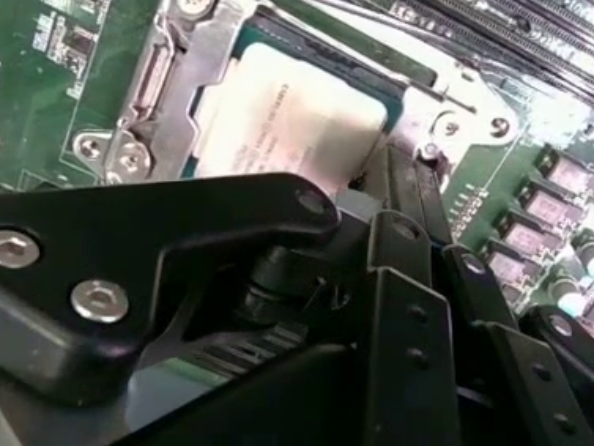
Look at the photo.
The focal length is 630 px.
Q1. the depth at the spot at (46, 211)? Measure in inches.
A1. 3

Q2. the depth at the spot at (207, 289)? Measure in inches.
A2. 4

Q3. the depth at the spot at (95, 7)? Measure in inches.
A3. 6

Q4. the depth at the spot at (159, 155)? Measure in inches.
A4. 7

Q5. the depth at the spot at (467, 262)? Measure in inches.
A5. 5

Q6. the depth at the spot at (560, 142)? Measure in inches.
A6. 6

